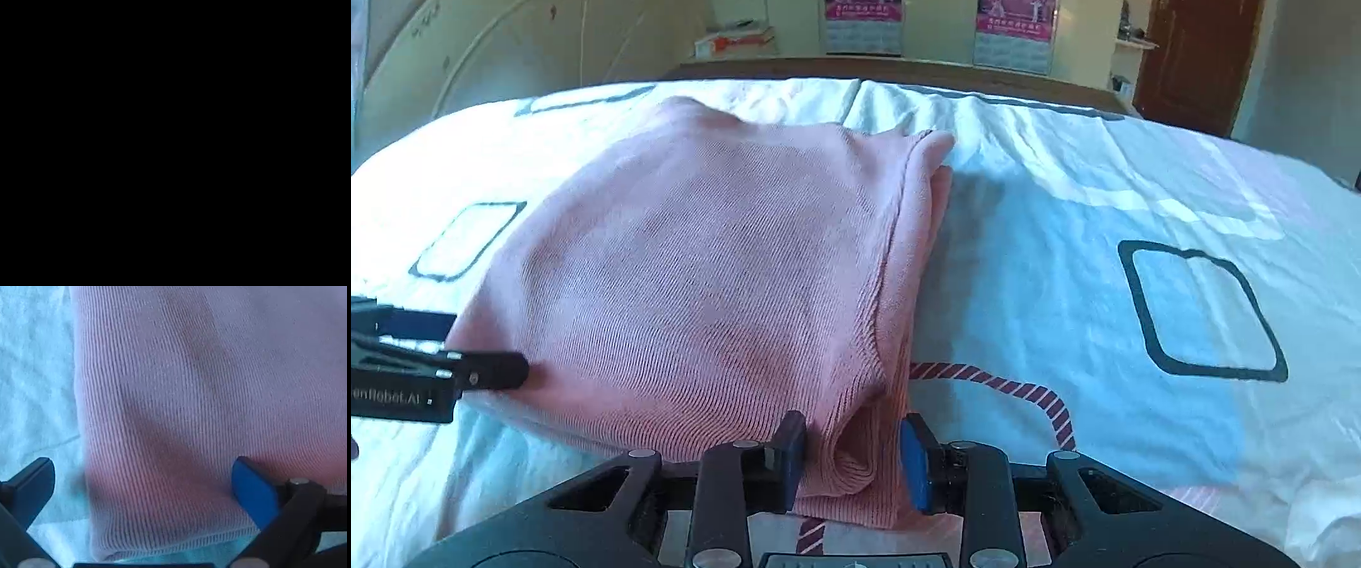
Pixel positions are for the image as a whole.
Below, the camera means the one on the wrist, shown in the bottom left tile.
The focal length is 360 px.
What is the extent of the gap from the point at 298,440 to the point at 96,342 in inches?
4.09

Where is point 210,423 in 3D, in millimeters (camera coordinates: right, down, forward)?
(16, -1, 155)

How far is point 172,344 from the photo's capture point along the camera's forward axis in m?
0.17

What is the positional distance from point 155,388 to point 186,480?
4.2cm

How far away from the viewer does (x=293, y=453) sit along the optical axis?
6.16 inches

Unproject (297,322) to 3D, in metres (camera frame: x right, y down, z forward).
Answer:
(0.076, -0.061, 0.205)

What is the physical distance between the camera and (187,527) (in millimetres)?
132

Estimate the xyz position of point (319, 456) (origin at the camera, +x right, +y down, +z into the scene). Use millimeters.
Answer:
(67, 15, 158)

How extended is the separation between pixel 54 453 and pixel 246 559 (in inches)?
5.06

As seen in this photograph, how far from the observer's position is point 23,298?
24.1 centimetres

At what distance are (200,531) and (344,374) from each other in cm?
12.2

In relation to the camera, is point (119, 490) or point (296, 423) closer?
point (119, 490)

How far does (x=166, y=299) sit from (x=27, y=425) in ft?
0.33

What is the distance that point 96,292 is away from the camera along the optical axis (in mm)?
182

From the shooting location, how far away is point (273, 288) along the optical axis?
22.0 cm

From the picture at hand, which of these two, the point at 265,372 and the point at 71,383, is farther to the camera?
the point at 71,383

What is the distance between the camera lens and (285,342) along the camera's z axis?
0.631 ft

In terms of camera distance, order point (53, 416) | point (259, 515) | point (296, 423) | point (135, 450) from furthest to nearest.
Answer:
point (53, 416)
point (296, 423)
point (135, 450)
point (259, 515)

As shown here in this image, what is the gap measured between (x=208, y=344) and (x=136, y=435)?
6.3cm

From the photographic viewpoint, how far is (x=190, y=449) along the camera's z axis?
0.15 metres

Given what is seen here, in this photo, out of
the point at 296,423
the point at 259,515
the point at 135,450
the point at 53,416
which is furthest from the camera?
the point at 53,416

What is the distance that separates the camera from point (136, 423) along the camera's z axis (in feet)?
0.48
